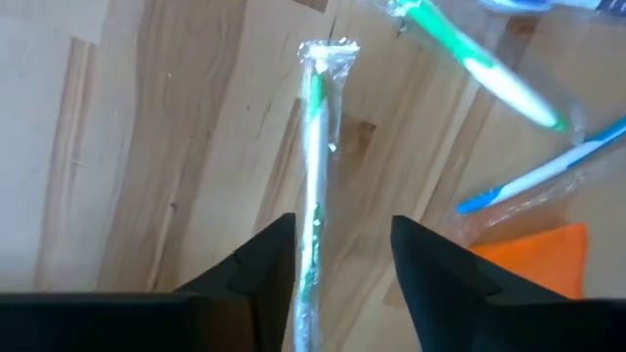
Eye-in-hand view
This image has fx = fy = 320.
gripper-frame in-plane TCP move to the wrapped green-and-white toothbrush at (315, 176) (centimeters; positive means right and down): (-1, 0)
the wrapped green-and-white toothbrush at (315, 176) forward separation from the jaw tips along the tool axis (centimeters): 5
